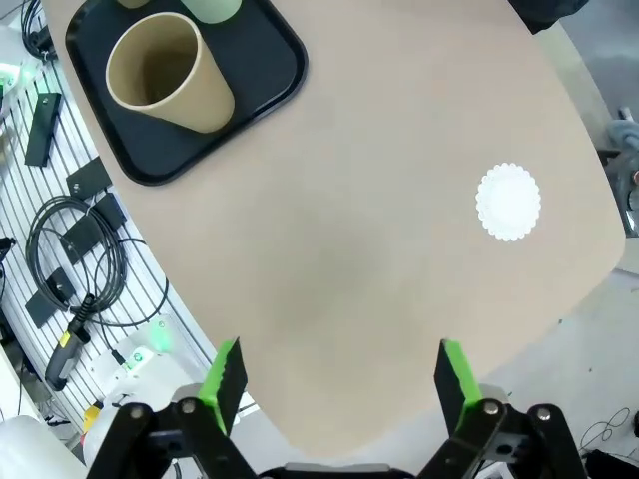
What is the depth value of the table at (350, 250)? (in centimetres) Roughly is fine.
about 42 cm
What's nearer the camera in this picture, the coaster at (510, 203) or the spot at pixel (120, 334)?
the coaster at (510, 203)
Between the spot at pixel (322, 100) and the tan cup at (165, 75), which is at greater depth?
the spot at pixel (322, 100)
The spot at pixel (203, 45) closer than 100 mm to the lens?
no
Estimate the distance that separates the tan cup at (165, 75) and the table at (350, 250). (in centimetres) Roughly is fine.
about 29 cm
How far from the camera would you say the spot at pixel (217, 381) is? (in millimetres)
about 110 mm
